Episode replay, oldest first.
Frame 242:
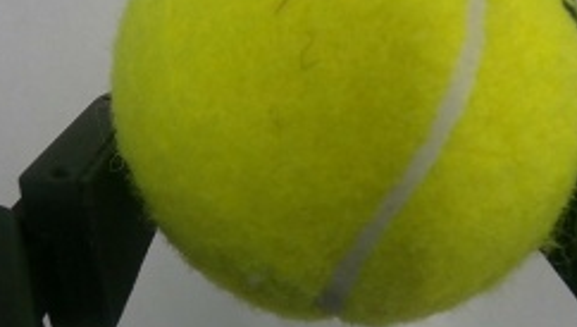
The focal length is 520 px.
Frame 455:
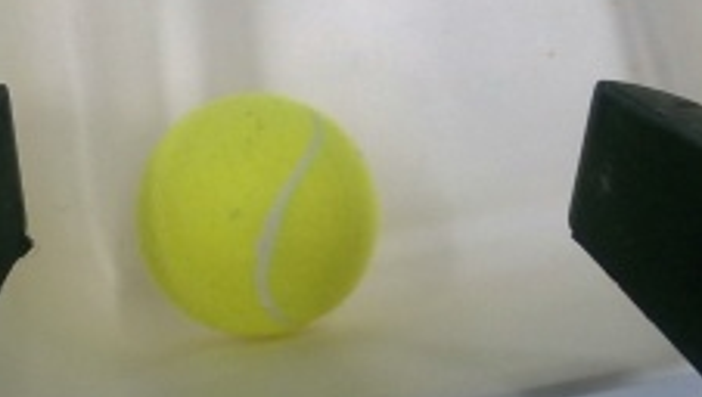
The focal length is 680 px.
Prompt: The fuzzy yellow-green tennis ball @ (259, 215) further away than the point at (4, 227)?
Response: yep

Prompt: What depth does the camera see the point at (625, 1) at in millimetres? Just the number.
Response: 272

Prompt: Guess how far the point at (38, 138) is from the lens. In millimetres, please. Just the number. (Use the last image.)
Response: 230

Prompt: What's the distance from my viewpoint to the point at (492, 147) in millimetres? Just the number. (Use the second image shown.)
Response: 260

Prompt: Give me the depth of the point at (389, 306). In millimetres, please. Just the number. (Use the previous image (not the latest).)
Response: 63

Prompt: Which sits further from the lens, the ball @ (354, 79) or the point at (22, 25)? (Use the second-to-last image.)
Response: point at (22, 25)

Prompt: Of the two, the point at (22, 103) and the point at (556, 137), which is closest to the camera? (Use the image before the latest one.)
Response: point at (556, 137)

